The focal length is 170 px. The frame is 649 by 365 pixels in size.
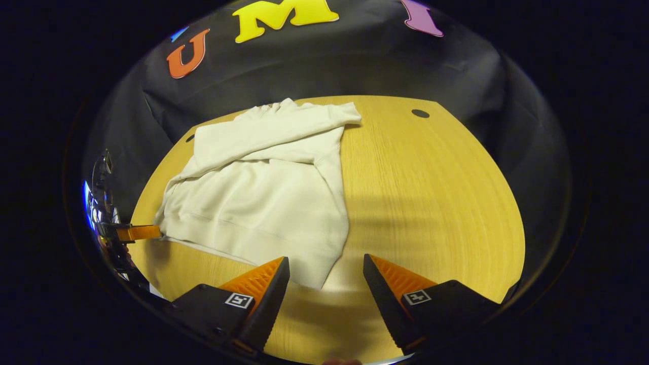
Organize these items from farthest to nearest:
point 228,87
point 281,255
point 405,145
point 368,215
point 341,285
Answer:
1. point 228,87
2. point 405,145
3. point 368,215
4. point 281,255
5. point 341,285

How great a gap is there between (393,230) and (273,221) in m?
0.157

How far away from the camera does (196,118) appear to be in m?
0.568

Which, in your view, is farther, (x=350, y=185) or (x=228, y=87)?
(x=228, y=87)

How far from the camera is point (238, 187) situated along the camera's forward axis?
244 mm

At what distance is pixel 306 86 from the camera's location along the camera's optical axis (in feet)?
1.560

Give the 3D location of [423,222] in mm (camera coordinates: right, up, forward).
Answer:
(130, -54, 184)

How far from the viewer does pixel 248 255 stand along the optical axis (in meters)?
0.181

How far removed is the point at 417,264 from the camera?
0.497 feet

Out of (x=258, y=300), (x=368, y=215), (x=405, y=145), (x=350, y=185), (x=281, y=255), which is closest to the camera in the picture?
(x=258, y=300)

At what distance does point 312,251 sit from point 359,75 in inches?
22.99

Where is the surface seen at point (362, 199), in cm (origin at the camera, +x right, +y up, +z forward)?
(5.2, -2.1, 22.0)

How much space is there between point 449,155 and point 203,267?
506mm

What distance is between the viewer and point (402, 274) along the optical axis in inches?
3.95

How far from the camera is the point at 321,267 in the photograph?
167 mm

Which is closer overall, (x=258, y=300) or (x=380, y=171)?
(x=258, y=300)

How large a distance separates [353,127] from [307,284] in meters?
0.346

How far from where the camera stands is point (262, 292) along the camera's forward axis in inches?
3.17

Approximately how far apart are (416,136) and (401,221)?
0.231 meters

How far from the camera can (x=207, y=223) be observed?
0.207 metres

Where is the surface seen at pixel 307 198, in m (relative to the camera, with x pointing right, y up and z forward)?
(-0.026, -0.018, 0.222)

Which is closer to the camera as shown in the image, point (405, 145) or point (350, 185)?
point (350, 185)

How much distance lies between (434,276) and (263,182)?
0.291 meters
